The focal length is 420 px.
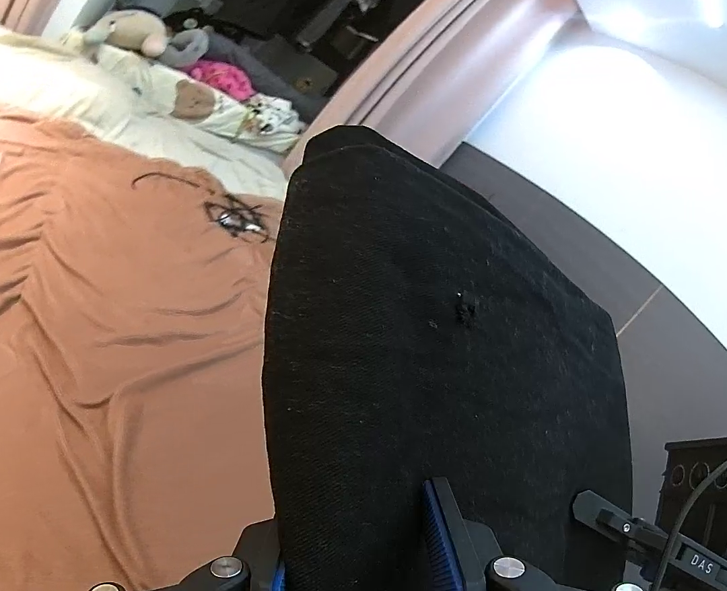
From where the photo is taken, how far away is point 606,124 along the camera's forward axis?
1.656 meters

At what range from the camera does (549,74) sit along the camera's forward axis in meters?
1.953

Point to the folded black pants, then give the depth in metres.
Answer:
(428, 342), 0.130 metres

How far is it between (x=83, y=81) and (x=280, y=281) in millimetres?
1238

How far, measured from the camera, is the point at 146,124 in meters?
1.134

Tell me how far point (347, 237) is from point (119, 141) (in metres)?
1.070

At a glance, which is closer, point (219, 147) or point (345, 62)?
point (219, 147)

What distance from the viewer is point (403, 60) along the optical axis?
1.643 meters

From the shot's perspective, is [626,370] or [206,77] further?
[206,77]

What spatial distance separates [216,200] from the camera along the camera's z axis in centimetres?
92.3

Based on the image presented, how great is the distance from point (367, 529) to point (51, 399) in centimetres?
35.4

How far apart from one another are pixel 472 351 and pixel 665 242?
166.9 centimetres

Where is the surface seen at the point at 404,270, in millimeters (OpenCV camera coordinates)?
(13, -8, 133)

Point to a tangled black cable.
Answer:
(233, 215)

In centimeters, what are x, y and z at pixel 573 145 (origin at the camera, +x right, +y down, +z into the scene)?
(99.8, -77.5, 174.6)

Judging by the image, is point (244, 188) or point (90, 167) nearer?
point (90, 167)

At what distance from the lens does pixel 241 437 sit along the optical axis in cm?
39.3

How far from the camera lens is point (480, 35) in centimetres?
166.4

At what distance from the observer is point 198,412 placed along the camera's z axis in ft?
1.257
